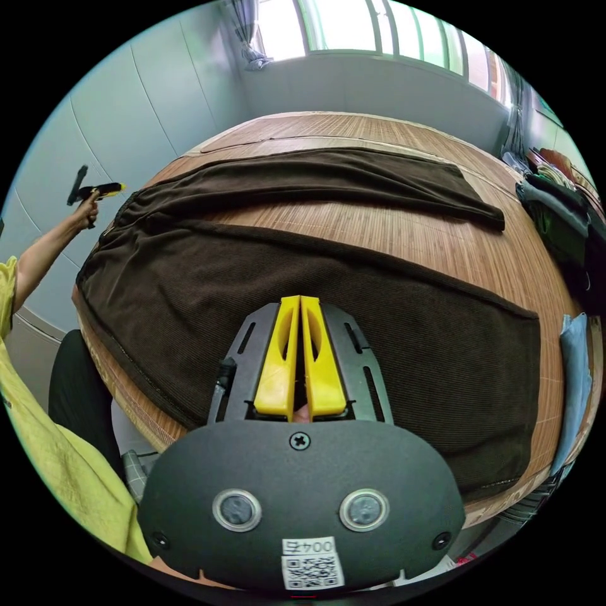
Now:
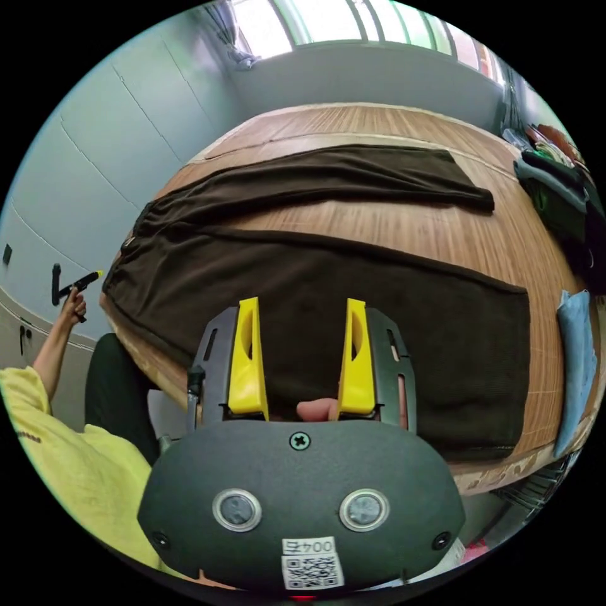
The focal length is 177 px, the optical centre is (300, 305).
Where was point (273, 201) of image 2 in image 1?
[267, 196]
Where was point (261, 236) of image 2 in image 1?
[248, 233]
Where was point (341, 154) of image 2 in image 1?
[346, 156]
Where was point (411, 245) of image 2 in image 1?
[427, 260]
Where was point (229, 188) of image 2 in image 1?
[218, 180]
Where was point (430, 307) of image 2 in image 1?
[450, 334]
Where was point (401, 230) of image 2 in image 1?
[415, 242]
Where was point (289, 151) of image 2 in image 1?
[289, 149]
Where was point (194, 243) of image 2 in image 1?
[170, 236]
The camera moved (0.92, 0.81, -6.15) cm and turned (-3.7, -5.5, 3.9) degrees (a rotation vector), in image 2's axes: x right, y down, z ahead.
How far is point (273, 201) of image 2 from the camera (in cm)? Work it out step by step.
Match in image 1: (267, 196)
Lens distortion: too large to triangulate
Depth by eye ≈ 33.4 cm
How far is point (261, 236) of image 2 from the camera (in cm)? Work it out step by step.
Match in image 1: (248, 233)
Lens distortion: small
With the camera's turn undone = (248, 233) rotated by (3.7, 5.5, -3.9) degrees = (260, 224)
Shift in y = 224 - 236 = -12 px
Pixels from centre = 224 - 305 = -81 px
Depth = (focal length * move down - pixels from centre * move ahead) / shift = (177 * 0.81 - (-81) * (-6.15)) / (-12) = (143.37 - 498.15) / (-12) = -354.78 / (-12) = 29.6 cm
